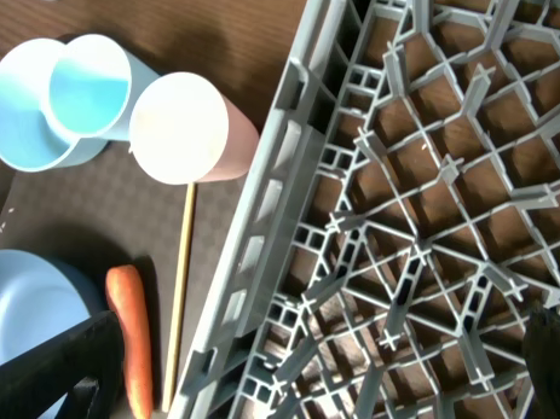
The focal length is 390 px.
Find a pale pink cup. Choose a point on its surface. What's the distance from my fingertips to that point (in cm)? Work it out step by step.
Where the fingertips would meet: at (324, 343), depth ≈ 9.5 cm
Pale pink cup: at (192, 134), depth ≈ 30.5 cm
Ahead = object depth - fingertip depth = 30.5 - 9.5 = 21.0 cm
Right of the fingertips ≈ -10.3 cm
Down from the fingertips ≈ -8.5 cm
Straight-line distance = sqrt(ahead^2 + right^2 + down^2) = sqrt(21.0^2 + (-10.3)^2 + (-8.5)^2) = 24.9 cm
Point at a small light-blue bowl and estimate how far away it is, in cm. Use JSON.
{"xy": [18, 297], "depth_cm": 39.6}
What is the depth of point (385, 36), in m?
0.32
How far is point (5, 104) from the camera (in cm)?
37.4
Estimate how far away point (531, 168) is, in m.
0.29
